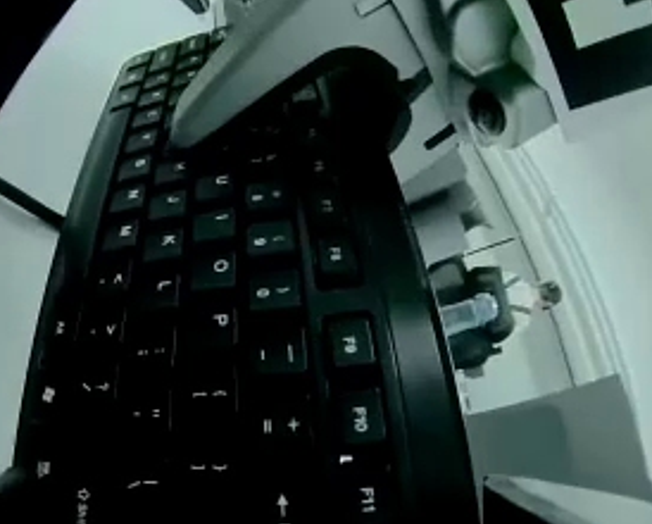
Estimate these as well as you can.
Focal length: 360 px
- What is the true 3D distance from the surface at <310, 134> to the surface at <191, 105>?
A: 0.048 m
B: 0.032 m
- A
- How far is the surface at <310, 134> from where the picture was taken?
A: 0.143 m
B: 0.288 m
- A
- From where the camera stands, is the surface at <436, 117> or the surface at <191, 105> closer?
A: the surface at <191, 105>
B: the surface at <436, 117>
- A
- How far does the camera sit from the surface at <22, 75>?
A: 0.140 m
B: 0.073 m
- A
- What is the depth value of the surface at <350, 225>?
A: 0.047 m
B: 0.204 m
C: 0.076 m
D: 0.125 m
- D
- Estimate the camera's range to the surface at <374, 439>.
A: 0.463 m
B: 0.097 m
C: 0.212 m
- B
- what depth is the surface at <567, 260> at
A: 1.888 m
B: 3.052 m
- B
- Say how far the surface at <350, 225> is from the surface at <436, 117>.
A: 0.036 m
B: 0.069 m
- B
